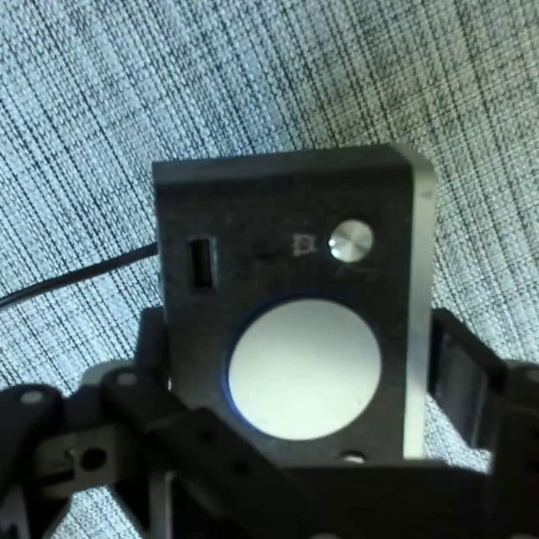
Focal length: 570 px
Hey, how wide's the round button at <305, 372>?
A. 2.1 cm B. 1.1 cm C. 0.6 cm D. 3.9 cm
D.
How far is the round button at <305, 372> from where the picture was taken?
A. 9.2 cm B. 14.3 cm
B.
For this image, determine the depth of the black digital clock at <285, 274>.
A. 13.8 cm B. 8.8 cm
A.
